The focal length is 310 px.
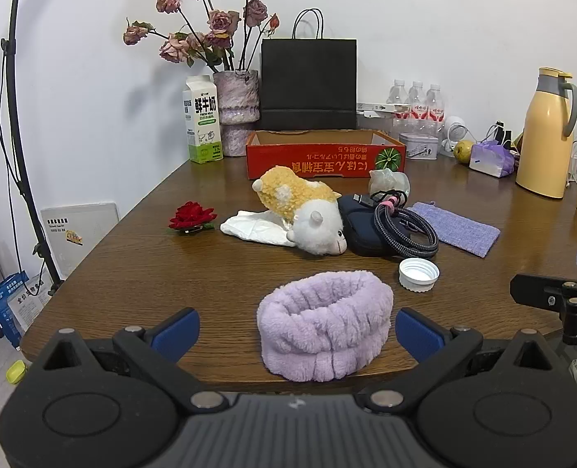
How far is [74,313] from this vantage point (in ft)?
0.825

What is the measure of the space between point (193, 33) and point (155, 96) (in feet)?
0.813

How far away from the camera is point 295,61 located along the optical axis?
719 millimetres

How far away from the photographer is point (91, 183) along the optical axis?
0.965m

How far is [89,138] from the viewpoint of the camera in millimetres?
892

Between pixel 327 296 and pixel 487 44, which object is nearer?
pixel 327 296

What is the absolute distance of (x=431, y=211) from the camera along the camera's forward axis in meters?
0.427

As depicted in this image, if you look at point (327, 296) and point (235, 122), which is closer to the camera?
point (327, 296)

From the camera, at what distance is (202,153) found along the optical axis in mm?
770

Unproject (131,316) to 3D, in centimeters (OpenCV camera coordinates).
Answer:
(-14.7, 7.7, 25.3)

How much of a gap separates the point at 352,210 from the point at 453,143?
692 mm

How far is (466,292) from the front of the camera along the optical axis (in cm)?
26.9

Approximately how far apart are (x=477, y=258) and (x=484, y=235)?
65 mm

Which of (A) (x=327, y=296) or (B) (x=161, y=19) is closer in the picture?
(A) (x=327, y=296)

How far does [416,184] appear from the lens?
584 millimetres

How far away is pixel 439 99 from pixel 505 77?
0.327m

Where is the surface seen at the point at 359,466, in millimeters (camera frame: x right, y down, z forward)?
(12, 40, 40)
